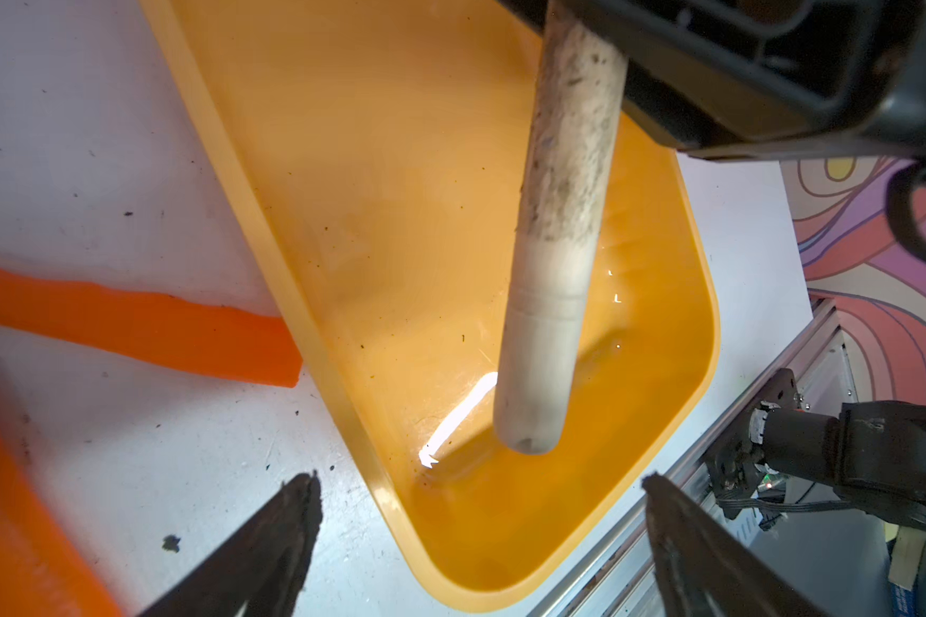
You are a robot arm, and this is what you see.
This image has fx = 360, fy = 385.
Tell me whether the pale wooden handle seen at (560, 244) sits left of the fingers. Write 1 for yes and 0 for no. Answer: 0
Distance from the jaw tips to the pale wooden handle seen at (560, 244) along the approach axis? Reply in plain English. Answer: About 2.8 centimetres, forward only.
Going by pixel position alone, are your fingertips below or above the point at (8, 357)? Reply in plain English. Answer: In the camera image, the fingertips are below the point at (8, 357).
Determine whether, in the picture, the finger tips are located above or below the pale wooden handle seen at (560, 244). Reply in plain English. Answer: In the picture, the finger tips are below the pale wooden handle seen at (560, 244).
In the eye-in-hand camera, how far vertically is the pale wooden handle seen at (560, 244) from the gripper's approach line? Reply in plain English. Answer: Jog 5.6 centimetres up.
